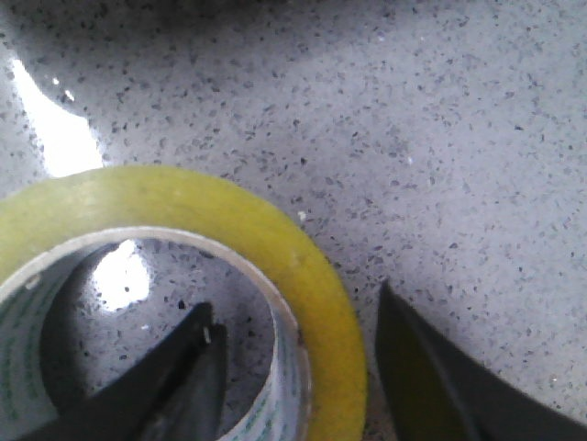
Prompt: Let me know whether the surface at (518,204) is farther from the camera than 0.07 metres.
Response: yes

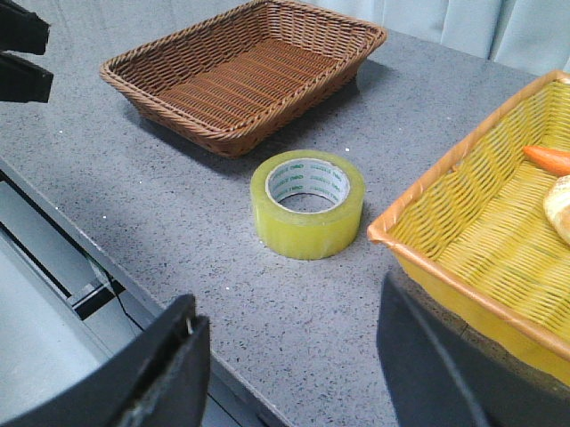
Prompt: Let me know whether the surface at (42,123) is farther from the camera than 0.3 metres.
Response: yes

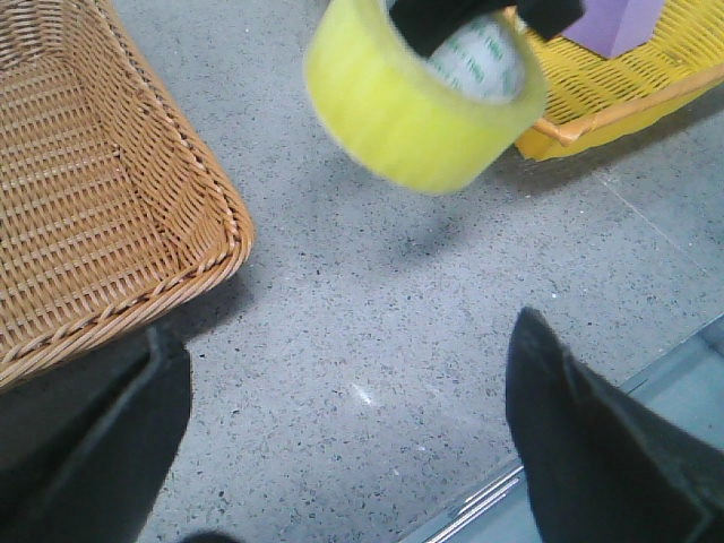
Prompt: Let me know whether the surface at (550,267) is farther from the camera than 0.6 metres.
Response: no

